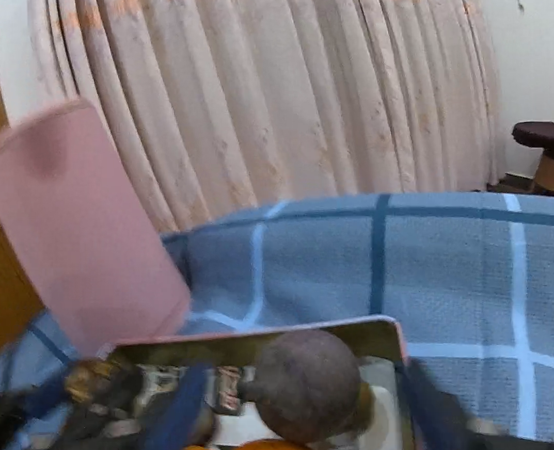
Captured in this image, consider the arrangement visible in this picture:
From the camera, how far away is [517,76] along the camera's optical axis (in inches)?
62.62

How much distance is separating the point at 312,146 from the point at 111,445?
3.633 feet

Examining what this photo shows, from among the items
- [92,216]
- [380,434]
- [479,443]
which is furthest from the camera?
[92,216]

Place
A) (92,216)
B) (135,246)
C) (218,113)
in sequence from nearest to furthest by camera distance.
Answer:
(92,216)
(135,246)
(218,113)

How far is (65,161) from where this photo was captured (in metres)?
0.195

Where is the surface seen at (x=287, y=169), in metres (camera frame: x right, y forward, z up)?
(0.036, 1.115, 0.198)

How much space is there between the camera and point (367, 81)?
3.596ft

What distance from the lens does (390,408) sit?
0.461ft

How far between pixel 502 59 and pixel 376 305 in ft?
8.026

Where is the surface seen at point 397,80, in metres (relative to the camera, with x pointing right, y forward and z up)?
(0.496, 1.199, 0.645)

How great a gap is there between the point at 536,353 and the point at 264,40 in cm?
110.6

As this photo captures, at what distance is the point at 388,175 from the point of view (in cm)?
123.6

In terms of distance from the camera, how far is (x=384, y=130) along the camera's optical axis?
117.6 cm

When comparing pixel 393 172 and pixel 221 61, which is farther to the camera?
pixel 393 172

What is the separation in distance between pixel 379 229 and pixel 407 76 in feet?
4.360

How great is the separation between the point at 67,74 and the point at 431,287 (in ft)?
2.961

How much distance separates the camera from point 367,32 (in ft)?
3.610

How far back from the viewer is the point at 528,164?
177.0 centimetres

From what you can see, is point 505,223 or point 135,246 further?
point 135,246

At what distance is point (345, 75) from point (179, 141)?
69.0 centimetres

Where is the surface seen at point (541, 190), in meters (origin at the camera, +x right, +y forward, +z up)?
(1.543, 1.390, 0.292)

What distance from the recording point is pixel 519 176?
1.868 meters

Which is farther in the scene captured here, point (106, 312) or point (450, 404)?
point (106, 312)
